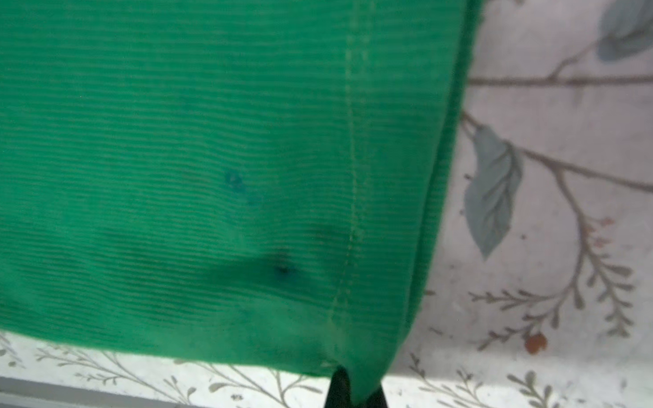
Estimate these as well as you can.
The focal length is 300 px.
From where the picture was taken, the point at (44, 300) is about 105mm away.
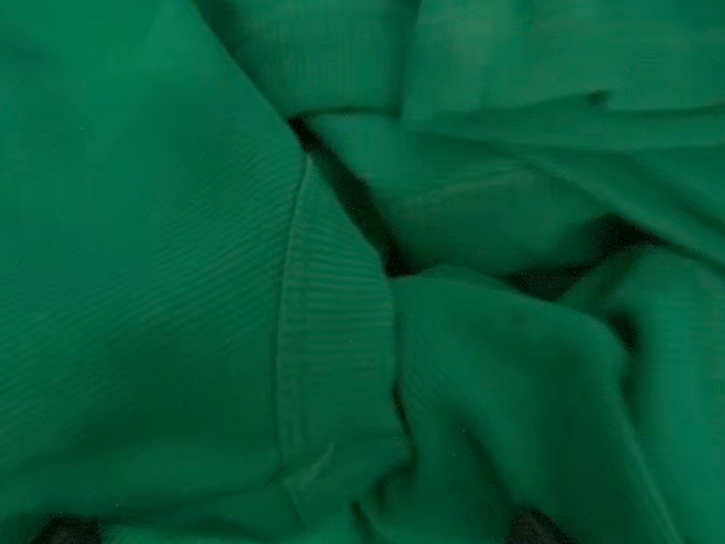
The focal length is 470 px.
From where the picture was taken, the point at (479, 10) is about 98mm away.
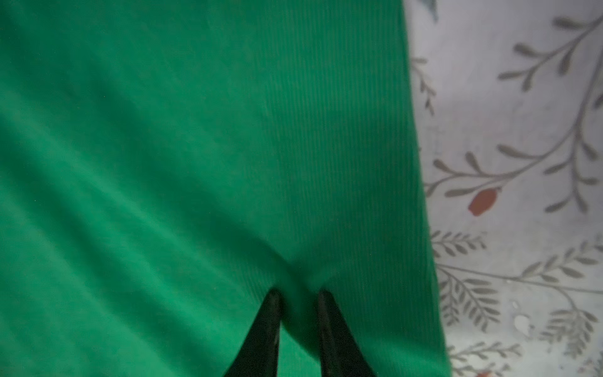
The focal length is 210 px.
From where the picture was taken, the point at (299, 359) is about 105mm away.
